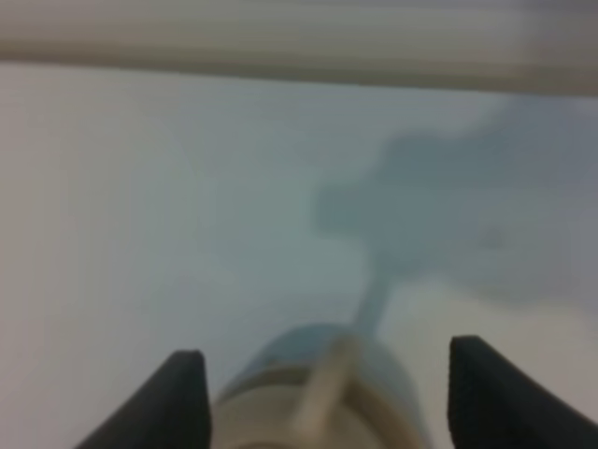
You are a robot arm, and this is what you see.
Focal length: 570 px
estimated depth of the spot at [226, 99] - 292mm
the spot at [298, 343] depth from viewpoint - 257mm
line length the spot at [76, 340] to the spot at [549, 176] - 234mm
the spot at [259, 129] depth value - 285mm
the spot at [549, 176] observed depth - 251mm
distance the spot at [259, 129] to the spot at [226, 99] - 25mm
